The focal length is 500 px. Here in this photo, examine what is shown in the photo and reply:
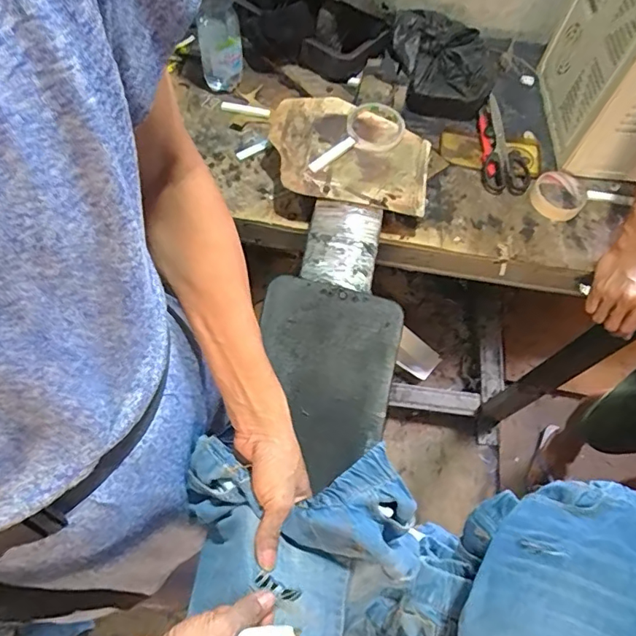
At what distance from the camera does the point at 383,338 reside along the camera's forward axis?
61.1 cm

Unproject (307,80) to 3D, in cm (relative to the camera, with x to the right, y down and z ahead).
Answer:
(-1.8, -41.2, 86.5)

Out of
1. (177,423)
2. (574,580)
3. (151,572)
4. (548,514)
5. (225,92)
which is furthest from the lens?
(225,92)

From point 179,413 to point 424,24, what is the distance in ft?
2.468

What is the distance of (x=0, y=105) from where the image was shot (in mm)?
195

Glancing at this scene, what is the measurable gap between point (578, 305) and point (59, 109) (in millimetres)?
1596

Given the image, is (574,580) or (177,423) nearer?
(177,423)

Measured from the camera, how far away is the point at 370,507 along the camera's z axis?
1.615 feet

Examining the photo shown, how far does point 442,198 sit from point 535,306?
1.011 metres

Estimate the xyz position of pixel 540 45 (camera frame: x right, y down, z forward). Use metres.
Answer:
(0.409, -0.500, 0.915)

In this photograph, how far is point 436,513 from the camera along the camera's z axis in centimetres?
138.6

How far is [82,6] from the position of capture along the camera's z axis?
0.220 meters

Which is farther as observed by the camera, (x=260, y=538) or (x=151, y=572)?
(x=151, y=572)

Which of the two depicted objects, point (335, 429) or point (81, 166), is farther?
point (335, 429)

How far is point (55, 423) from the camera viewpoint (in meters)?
0.302

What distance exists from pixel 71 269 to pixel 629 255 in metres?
0.719

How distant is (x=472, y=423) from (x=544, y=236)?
0.807 metres

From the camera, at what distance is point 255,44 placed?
0.851 m

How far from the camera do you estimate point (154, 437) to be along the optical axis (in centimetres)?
40.3

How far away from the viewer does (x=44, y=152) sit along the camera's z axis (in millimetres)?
219

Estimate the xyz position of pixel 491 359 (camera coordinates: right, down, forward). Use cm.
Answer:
(52.0, 12.4, 149.7)

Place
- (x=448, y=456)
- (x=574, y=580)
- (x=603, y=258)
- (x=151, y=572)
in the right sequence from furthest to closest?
(x=448, y=456), (x=603, y=258), (x=151, y=572), (x=574, y=580)

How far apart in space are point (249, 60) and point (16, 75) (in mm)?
750
